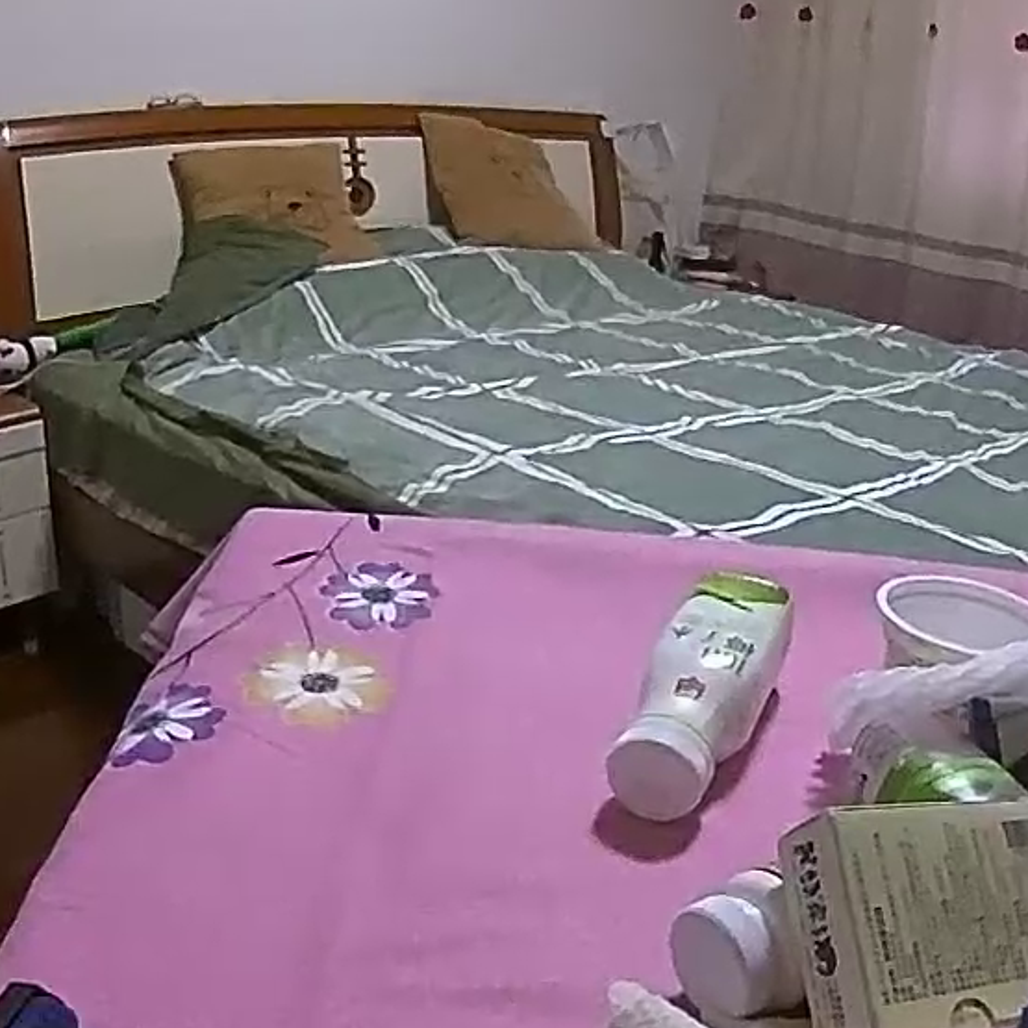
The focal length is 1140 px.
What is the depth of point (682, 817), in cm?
46.0
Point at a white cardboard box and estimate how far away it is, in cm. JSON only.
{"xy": [947, 932], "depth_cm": 32.0}
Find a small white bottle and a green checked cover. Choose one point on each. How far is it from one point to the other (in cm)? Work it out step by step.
Small white bottle: pixel (736, 940), depth ≈ 33.5 cm
Green checked cover: pixel (689, 389), depth ≈ 189.4 cm
Difference across the image ≈ 62.0 cm
Depth difference = 189.4 - 33.5 = 155.9 cm
Straight-line distance = √(difference across the image² + depth difference²) = √(62.0² + 155.9²) = 167.8 cm
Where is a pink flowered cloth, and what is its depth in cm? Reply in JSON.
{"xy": [358, 952], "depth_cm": 37.9}
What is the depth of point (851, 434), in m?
1.711
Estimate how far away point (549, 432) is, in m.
1.595
